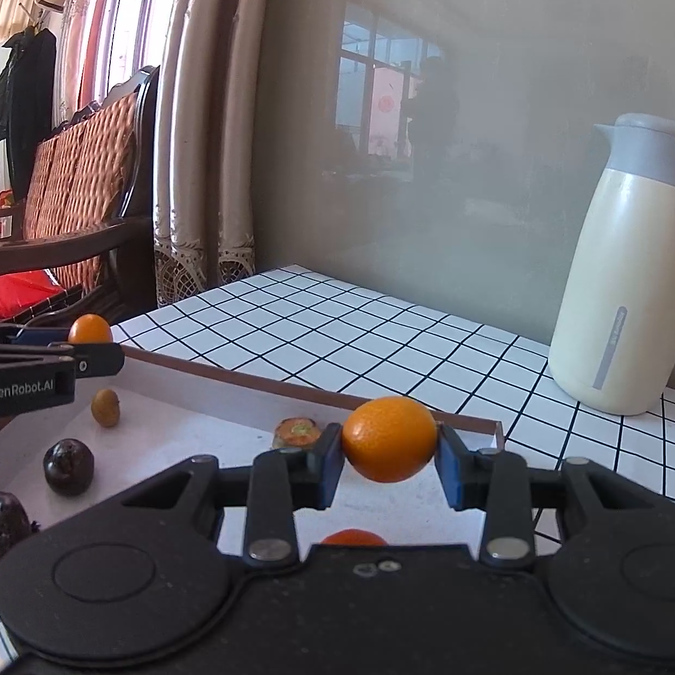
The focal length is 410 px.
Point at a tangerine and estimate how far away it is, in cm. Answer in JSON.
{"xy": [389, 438], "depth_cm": 13.0}
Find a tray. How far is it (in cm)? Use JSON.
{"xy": [178, 409], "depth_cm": 29.2}
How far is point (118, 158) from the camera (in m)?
0.65
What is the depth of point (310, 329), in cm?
45.1
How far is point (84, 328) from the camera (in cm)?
18.5
